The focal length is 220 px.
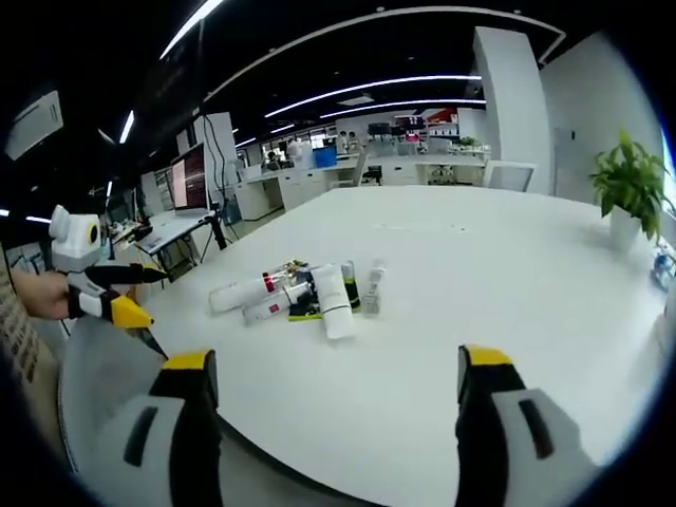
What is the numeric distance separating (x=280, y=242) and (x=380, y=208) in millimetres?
382

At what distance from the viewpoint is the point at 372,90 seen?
4.462m

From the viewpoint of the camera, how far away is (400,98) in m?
4.629

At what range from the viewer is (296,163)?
3.023 meters

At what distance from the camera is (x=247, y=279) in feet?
1.585

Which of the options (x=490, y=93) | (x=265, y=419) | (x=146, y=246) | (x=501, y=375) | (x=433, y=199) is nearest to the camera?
(x=501, y=375)

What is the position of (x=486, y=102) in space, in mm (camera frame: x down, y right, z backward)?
(-1825, 1831, -1776)

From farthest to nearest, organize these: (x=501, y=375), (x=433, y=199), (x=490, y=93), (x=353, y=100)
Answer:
1. (x=353, y=100)
2. (x=490, y=93)
3. (x=433, y=199)
4. (x=501, y=375)

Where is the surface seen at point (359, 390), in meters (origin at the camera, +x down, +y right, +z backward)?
(0.153, 0.026, -0.211)

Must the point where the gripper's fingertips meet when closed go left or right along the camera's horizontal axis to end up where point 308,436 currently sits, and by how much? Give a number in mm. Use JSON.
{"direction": "left", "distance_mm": 39}

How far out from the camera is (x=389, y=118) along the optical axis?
4909 mm

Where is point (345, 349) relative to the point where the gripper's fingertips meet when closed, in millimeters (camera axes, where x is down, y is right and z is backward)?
(71, 1, -142)

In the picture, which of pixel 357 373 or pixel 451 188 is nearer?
pixel 357 373

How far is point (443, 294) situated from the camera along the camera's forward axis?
327 mm

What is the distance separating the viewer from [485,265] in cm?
36.6

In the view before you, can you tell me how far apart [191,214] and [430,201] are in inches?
35.68

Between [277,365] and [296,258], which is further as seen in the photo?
[296,258]

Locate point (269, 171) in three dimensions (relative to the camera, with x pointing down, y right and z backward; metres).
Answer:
(-1.550, -1.283, -3.942)

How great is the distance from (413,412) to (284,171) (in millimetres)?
3457

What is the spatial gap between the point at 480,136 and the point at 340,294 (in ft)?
20.489

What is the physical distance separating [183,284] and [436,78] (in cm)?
522.7

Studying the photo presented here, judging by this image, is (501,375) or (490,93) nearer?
(501,375)

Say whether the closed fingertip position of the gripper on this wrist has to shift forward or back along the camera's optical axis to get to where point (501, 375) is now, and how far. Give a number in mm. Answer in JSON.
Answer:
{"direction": "back", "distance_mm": 70}

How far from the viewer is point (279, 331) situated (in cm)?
31.9

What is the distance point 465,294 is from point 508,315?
0.085 m

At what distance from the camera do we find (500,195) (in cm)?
76.2

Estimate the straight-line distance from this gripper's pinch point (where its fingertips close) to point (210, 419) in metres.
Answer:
0.093
